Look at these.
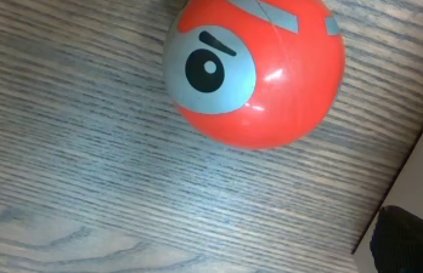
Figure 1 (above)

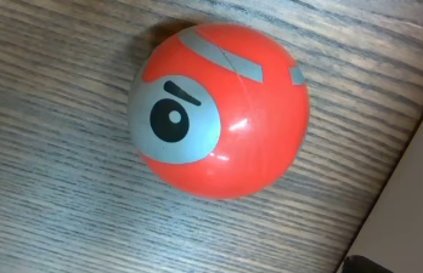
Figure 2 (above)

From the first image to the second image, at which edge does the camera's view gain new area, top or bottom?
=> Top.
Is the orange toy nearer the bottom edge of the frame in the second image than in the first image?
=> Yes.
